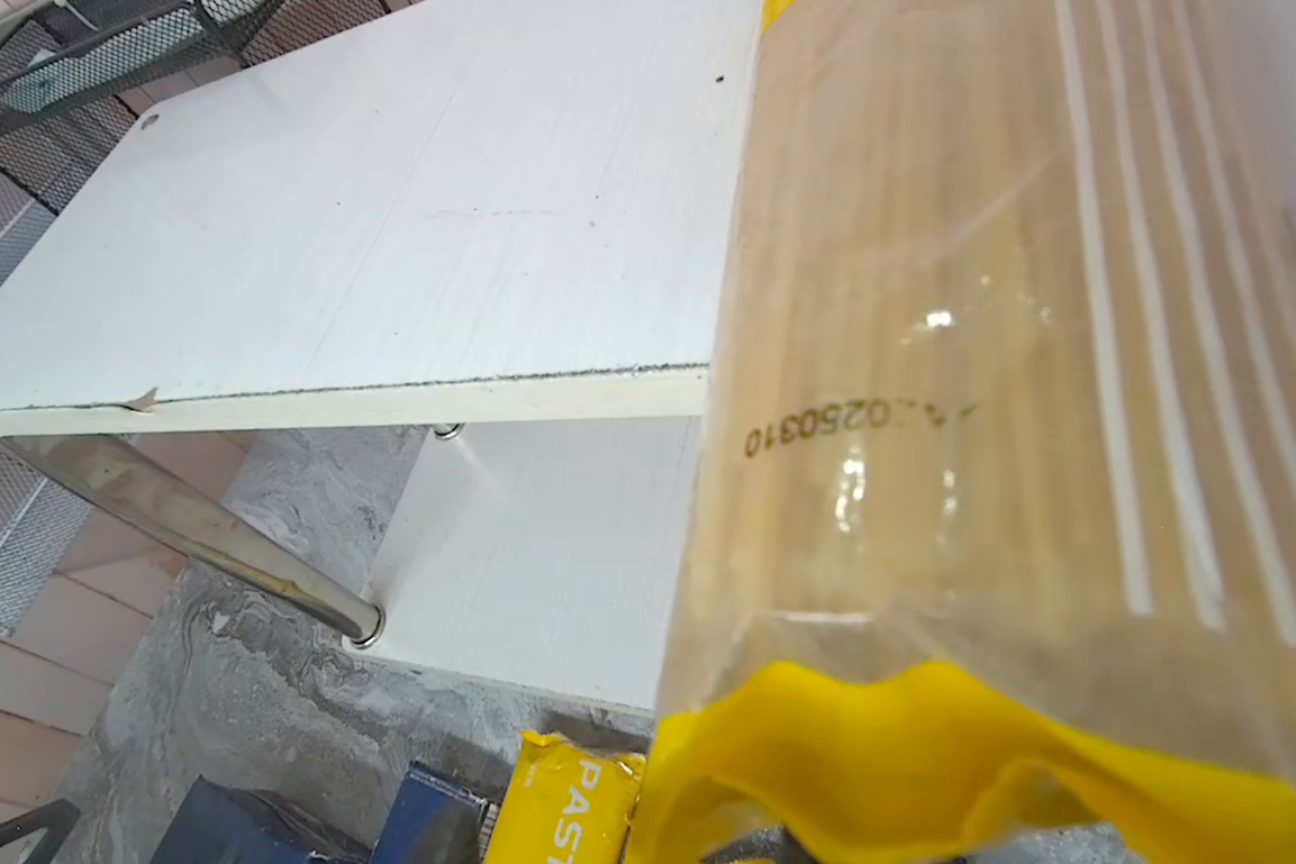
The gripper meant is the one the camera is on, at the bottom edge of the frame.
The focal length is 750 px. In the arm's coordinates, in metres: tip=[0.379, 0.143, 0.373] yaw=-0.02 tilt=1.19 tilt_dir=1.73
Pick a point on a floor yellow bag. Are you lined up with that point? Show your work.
Floor yellow bag: pixel (964, 364)
Spot straight below the gripper: (646, 855)
Offset right in the image: about 0.054 m
Offset up in the image: about 0.035 m
Image right, in the arm's axes = (cos(yaw), sin(yaw)) = (cos(-0.02), sin(-0.02)) = (1.000, -0.020)
Image up, in the arm's axes = (-sin(yaw), cos(yaw)) = (0.020, 1.000)
Move = offset right * image right + offset up * image up = 0.054 * (1.000, -0.020) + 0.035 * (0.020, 1.000) = (0.055, 0.034) m
Target = tip + move = (0.379, 0.143) + (0.055, 0.034) = (0.434, 0.177) m
Length of the move = sqrt(0.055^2 + 0.034^2) = 0.065 m
Lined up (within 0.02 m)? 0.065 >= 0.02, so no
